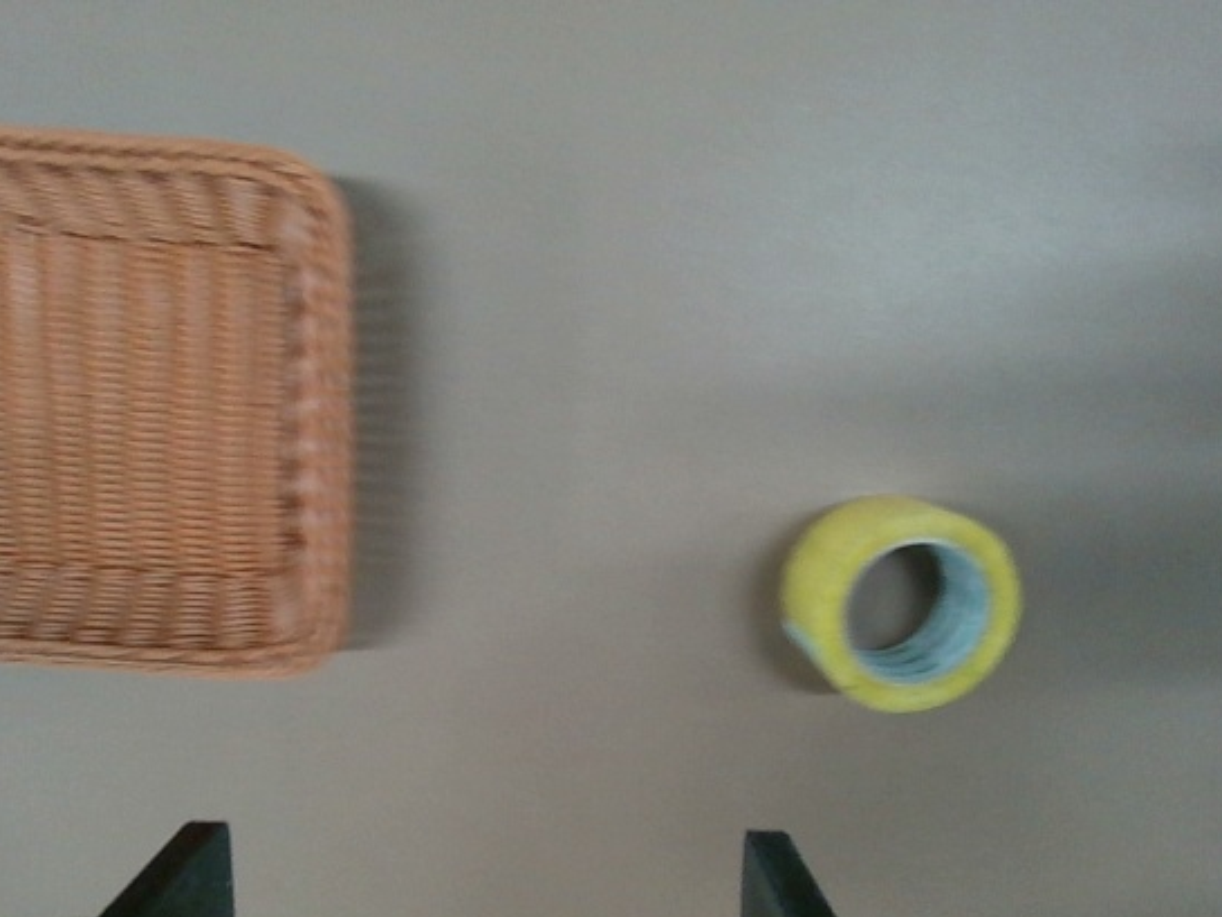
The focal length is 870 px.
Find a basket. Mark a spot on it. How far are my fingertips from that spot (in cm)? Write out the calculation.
Where the fingertips would meet: at (488, 876), depth: about 16.4 cm
Basket: at (66, 393), depth: about 45.0 cm
Ahead = object depth - fingertip depth = 45.0 - 16.4 = 28.6 cm
Right of the fingertips: about -23.8 cm
Down from the fingertips: about -14.3 cm
Distance = sqrt(ahead^2 + right^2 + down^2) = sqrt(28.6^2 + (-23.8)^2 + (-14.3)^2) = 39.9 cm
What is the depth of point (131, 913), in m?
0.120
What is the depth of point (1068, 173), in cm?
44.9
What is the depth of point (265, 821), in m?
0.513
